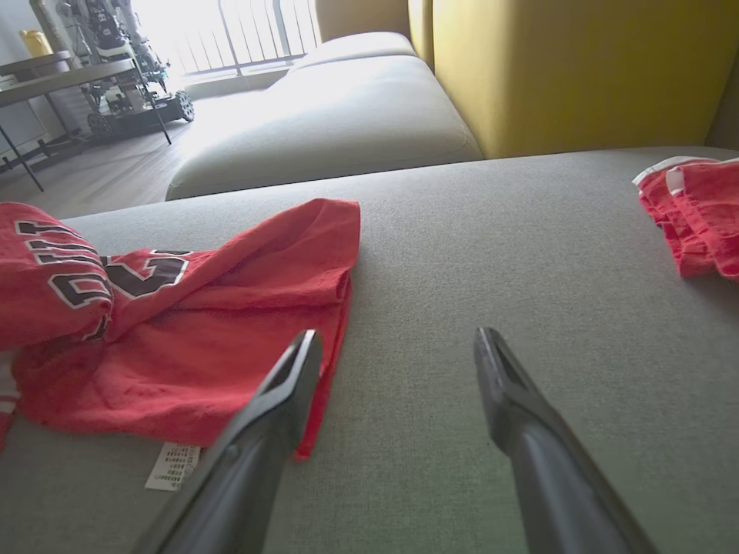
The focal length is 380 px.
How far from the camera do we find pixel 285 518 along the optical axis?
16.7 centimetres

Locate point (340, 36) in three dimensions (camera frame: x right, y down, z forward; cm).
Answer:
(-17.1, -145.9, 232.5)

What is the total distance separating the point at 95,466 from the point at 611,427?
253mm

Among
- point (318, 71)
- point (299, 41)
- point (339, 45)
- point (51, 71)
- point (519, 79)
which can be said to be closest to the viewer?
point (519, 79)

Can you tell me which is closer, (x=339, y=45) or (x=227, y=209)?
(x=227, y=209)

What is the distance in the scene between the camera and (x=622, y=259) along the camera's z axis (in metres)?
0.247

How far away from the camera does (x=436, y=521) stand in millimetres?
156

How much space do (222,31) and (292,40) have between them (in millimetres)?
571

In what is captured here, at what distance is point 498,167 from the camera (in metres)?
0.419

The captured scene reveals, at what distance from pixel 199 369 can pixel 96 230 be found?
0.310m

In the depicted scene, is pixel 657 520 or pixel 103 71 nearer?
pixel 657 520

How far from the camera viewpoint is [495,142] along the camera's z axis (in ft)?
1.967

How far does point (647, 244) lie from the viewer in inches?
10.06

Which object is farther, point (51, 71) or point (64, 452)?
point (51, 71)

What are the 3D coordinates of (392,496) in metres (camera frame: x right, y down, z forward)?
(0.010, 0.095, 0.164)

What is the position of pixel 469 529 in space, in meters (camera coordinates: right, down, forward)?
(0.040, 0.102, 0.151)

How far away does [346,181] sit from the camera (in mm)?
436

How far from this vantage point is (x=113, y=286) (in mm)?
257

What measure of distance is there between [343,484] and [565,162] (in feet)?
1.303

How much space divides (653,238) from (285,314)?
0.852ft

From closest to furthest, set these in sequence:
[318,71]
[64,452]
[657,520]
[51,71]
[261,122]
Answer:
[657,520] < [64,452] < [261,122] < [318,71] < [51,71]

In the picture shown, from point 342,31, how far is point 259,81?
49.46 inches

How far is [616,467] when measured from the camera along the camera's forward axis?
0.155m
